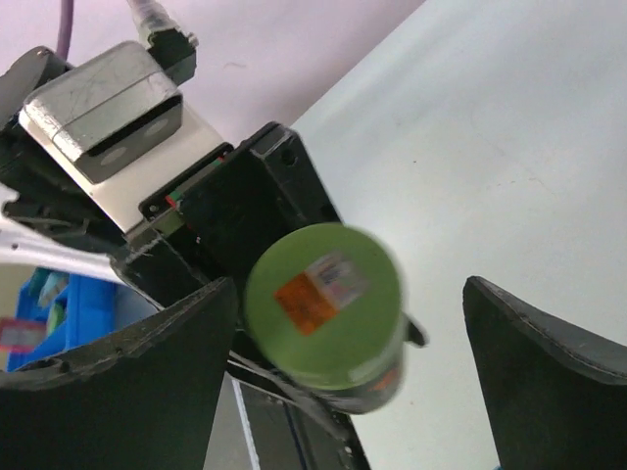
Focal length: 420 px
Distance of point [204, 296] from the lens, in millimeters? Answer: Estimated at 125 millimeters.
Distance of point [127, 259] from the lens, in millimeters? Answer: Estimated at 170 millimeters.
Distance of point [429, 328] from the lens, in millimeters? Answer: Estimated at 438 millimeters.
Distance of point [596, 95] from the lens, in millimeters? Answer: Estimated at 420 millimeters.
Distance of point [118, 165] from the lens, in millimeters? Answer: Estimated at 177 millimeters.
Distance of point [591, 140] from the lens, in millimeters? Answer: Estimated at 405 millimeters.
